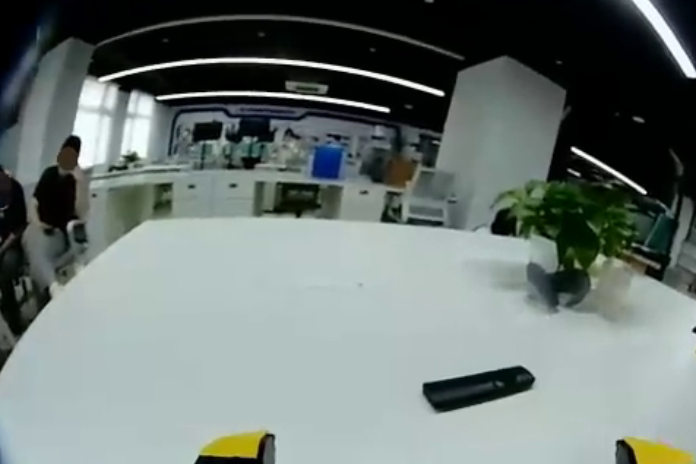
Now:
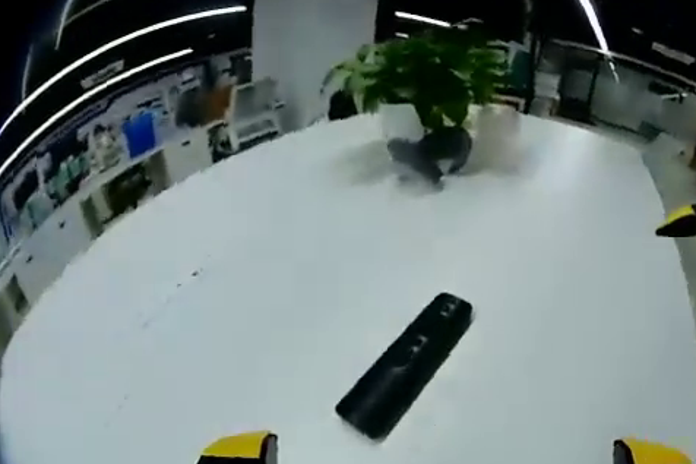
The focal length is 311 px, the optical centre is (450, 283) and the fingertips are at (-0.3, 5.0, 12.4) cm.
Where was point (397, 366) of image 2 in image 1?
[473, 386]
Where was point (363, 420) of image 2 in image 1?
[437, 396]
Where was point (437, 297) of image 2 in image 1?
[516, 367]
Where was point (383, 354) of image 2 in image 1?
[467, 376]
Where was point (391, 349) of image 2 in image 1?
[473, 376]
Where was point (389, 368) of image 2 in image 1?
[469, 385]
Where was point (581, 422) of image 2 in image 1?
out of view
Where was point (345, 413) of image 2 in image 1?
[427, 389]
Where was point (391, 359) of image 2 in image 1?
[471, 380]
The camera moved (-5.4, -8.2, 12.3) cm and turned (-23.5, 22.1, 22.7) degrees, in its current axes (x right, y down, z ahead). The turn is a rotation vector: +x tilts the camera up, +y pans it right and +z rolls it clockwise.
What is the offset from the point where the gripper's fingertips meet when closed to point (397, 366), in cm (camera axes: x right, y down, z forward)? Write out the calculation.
In image 1: (473, 386)
Lens distortion: small
Corrected for the turn = (473, 386) rotated by (23.5, -22.1, -22.7) degrees = (366, 265)
Disparity in y = 265 - 366 = -101 px
Pixels from centre = 265 - 283 = -18 px
Depth = (focal length * move down - pixels from centre * move ahead) / disparity = (311 * (-8.2) - (-18) * 12.3) / (-101) = (-2550.2 - (-221.4)) / (-101) = -2328.8 / (-101) = 23.1 cm
Right of the camera ~ -4.1 cm
Down from the camera ~ 6.4 cm
Offset = (right, down, depth) - fingertips = (-4.1, 6.4, 23.1) - (-0.3, 5.0, 12.4) = (-3.8, 1.4, 10.7) cm
Between the fingers? no
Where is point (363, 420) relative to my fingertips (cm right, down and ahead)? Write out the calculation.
In image 1: (437, 396)
Lens distortion: large, but it mostly cancels out here
Corrected for the turn = (437, 396) rotated by (23.5, -22.1, -22.7) degrees = (337, 289)
Disparity in y = 289 - 420 = -131 px
Pixels from centre = 289 - 283 = 6 px
Depth = (focal length * move down - pixels from centre * move ahead) / disparity = (311 * (-8.2) - 6 * 12.3) / (-131) = (-2550.2 - 73.8) / (-131) = -2624 / (-131) = 20.0 cm
Right of the camera ~ -6.2 cm
Down from the camera ~ 9.7 cm
Offset = (right, down, depth) - fingertips = (-6.2, 9.7, 20.0) - (-0.3, 5.0, 12.4) = (-5.9, 4.7, 7.6) cm
Between the fingers? no
